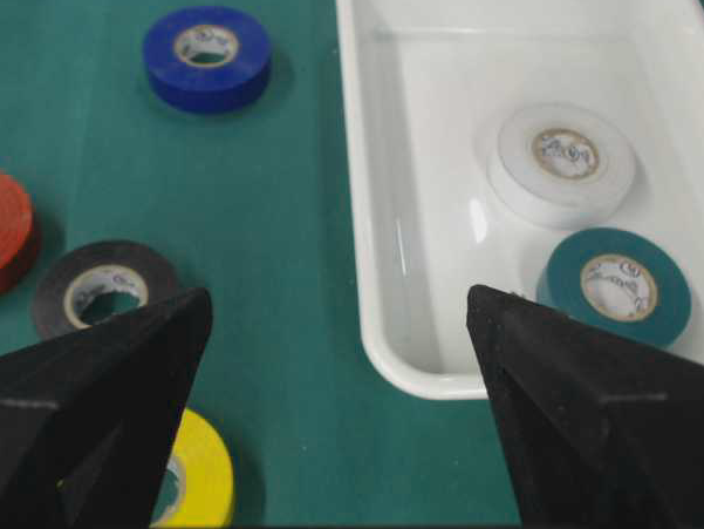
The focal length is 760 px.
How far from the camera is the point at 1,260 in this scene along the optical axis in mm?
352

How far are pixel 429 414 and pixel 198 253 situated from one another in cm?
14.1

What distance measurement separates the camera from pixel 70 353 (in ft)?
0.35

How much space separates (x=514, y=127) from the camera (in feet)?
1.39

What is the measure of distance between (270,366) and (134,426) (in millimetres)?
227

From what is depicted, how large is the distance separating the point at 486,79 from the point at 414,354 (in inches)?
7.89

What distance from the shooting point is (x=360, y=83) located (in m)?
0.41

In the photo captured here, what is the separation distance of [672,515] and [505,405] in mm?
55

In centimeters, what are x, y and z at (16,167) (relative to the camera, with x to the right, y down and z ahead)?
(-18.0, -5.2, 41.0)

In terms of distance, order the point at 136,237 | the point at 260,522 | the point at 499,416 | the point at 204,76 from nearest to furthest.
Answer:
the point at 499,416, the point at 260,522, the point at 136,237, the point at 204,76

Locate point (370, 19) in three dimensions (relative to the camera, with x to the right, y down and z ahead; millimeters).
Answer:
(12, -153, 479)

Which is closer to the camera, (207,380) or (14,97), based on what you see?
(207,380)

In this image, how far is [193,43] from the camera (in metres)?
0.46

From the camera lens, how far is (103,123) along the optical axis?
1.416 ft

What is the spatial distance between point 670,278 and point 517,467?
0.28 metres

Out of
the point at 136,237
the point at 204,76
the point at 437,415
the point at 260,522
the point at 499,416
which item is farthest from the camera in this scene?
the point at 204,76

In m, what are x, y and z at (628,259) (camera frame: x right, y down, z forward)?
(0.137, -0.002, 0.376)

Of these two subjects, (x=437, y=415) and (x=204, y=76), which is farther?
(x=204, y=76)

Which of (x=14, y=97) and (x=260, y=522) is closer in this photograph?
(x=260, y=522)

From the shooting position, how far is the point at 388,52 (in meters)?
0.48

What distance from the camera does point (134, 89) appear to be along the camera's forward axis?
17.65 inches

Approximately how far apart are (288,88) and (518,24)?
0.515ft

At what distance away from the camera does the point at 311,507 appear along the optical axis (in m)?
0.32
